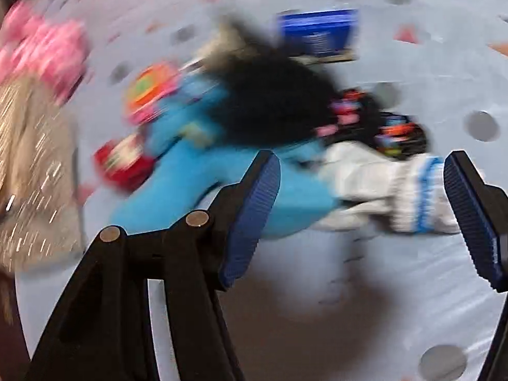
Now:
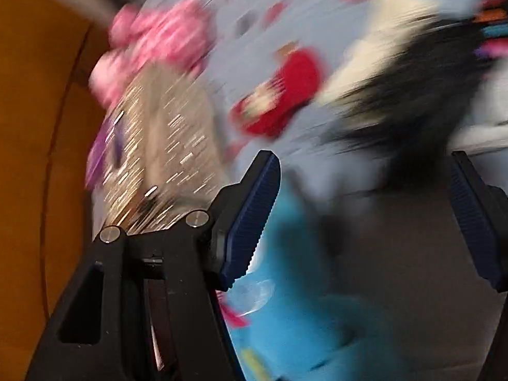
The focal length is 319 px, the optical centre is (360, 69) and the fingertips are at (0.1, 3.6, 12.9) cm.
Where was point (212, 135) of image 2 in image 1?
[69, 169]
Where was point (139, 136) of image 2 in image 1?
[5, 142]
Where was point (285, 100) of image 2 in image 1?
[142, 161]
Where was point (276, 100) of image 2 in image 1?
[137, 158]
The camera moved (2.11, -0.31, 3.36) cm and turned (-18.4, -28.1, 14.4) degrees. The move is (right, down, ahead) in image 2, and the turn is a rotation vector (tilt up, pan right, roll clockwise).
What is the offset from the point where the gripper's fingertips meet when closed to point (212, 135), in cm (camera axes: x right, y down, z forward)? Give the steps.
Same point in image 1: (69, 169)
Lens distortion: too large to triangulate
Depth ≈ 29.0 cm
Right of the camera ≈ -14.9 cm
Down from the camera ≈ 6.6 cm
Offset = (right, down, depth) - fingertips = (-14.9, 6.6, 29.0) - (0.1, 3.6, 12.9) = (-15.0, 3.0, 16.1) cm
Between the fingers? no
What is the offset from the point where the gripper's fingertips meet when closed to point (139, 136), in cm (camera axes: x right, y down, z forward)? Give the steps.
Same point in image 1: (5, 142)
Lens distortion: too large to triangulate
Depth ≈ 22.0 cm
Right of the camera ≈ -19.0 cm
Down from the camera ≈ 5.7 cm
Offset = (right, down, depth) - fingertips = (-19.0, 5.7, 22.0) - (0.1, 3.6, 12.9) = (-19.1, 2.1, 9.1) cm
Between the fingers? no
